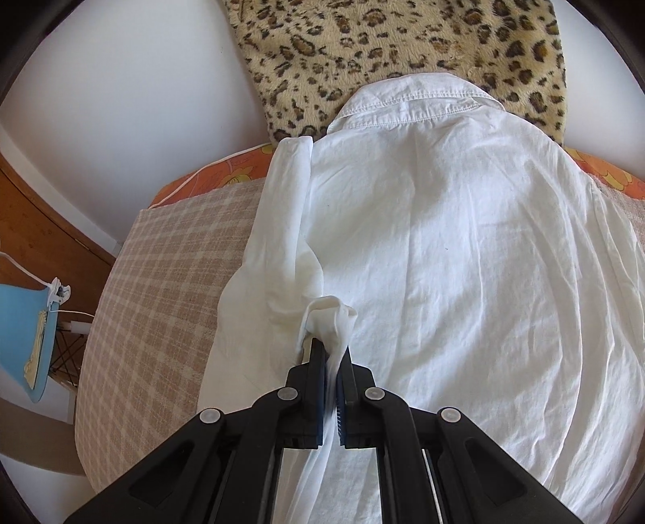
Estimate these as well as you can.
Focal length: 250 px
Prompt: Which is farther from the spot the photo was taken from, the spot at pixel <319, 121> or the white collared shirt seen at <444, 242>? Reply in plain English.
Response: Probably the spot at pixel <319, 121>.

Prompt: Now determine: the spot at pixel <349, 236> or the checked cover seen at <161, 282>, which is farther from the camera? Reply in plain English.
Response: The checked cover seen at <161, 282> sits farther back.

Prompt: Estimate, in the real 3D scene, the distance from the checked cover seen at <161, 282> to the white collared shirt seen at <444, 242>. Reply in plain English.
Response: 30.2 cm

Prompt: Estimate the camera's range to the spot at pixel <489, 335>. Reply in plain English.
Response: The depth is 11.5 cm.

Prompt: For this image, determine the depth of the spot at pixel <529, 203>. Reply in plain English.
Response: About 13.1 cm.

